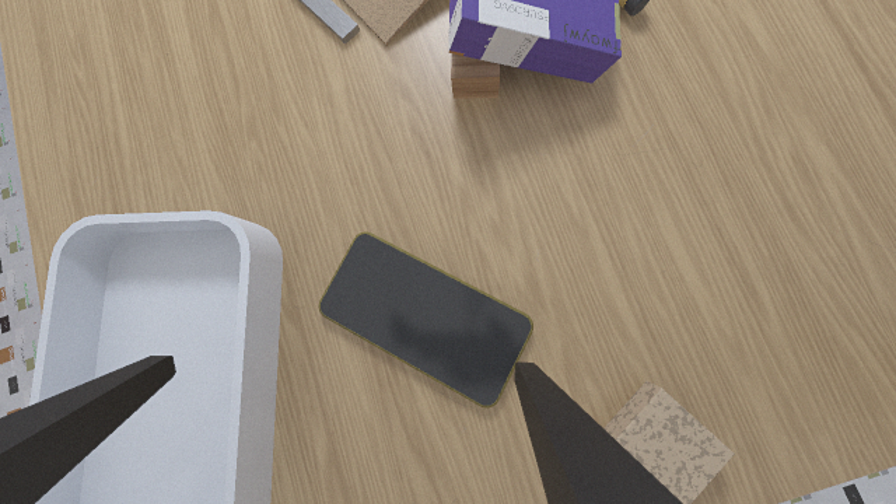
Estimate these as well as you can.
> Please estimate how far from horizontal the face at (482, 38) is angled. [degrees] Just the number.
90
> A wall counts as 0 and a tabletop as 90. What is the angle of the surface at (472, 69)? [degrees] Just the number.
90
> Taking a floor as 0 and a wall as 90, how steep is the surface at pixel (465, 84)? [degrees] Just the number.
89
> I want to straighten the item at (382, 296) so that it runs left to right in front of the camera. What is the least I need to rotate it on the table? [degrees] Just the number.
28
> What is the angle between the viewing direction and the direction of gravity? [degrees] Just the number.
9
